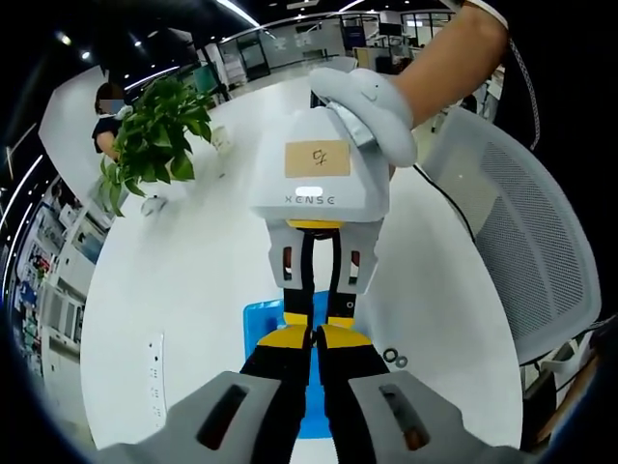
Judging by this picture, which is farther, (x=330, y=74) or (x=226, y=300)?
(x=226, y=300)

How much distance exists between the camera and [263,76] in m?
4.345

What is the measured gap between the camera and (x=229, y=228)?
392 mm

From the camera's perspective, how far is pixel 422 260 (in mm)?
270

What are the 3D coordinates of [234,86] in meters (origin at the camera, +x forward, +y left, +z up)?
(4.219, 2.171, 3.995)

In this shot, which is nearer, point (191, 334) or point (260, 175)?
point (260, 175)

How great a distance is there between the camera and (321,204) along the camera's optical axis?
0.251 ft

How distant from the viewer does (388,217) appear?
32.8 cm

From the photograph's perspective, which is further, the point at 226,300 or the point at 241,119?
the point at 241,119

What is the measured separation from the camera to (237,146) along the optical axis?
0.623 meters

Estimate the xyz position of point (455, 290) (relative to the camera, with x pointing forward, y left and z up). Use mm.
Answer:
(230, -200, -82)

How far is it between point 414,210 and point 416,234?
5.2 centimetres

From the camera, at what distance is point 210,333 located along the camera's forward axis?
267 millimetres

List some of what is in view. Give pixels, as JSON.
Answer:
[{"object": "mesh chair", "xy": [541, 243]}]

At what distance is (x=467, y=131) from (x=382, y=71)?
5.004 m

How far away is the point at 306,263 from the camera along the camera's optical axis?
16.2cm

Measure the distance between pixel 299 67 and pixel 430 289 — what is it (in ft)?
19.997

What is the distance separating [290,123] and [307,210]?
40mm
